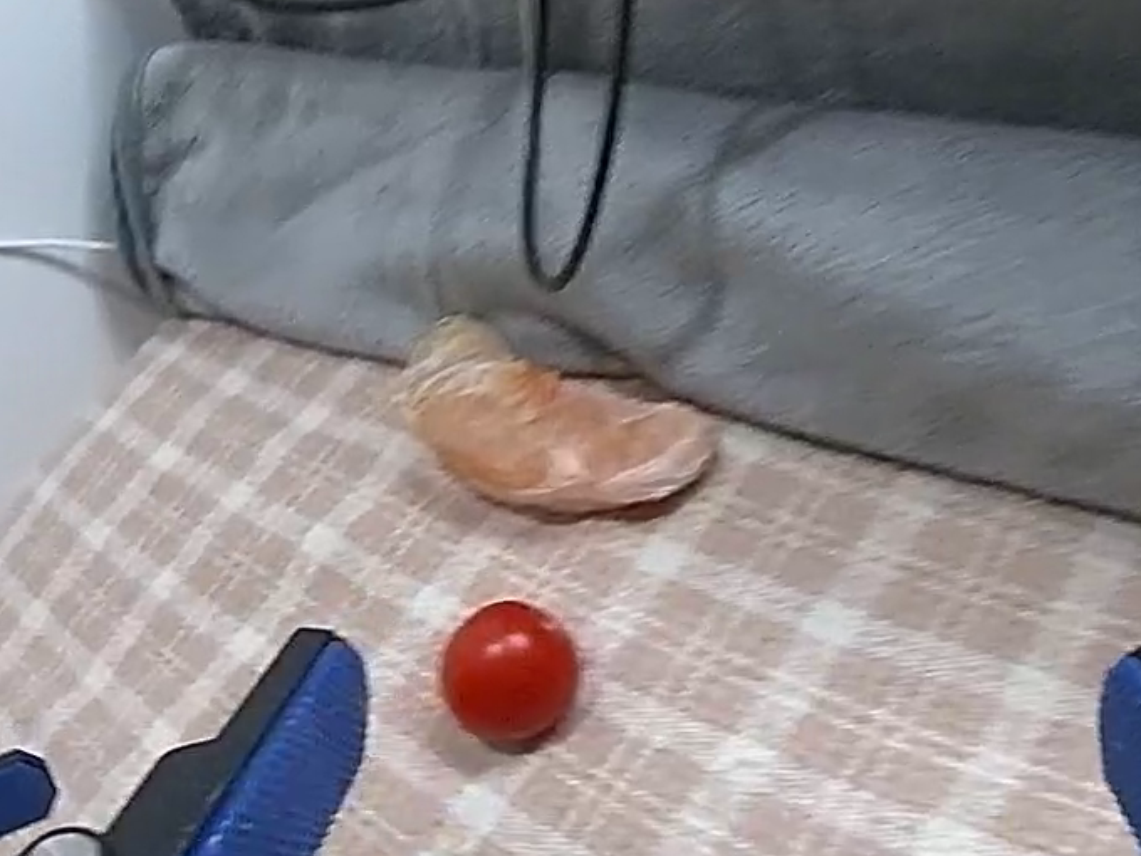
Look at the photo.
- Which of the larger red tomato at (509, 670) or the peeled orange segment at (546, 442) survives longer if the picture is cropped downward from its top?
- The larger red tomato
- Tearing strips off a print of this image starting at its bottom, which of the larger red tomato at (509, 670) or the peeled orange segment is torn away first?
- The larger red tomato
